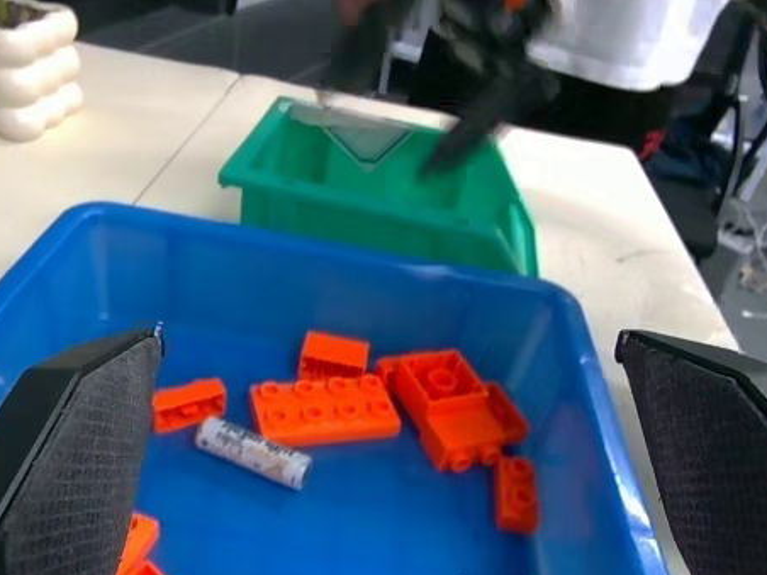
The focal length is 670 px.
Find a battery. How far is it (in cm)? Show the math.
Position in the image: (251, 453)
Edges: (195, 429), (305, 474)
Size in the image = sqrt((305 - 195)^2 + (474 - 429)^2) = 119 px
Actual size: about 4.8 cm
Distance = focal length * actual size / size in the image = 670 * 4.8 / 119 = 27.0 cm
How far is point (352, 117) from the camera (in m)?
0.423
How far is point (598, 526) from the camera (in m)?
0.218
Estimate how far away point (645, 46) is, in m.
0.834
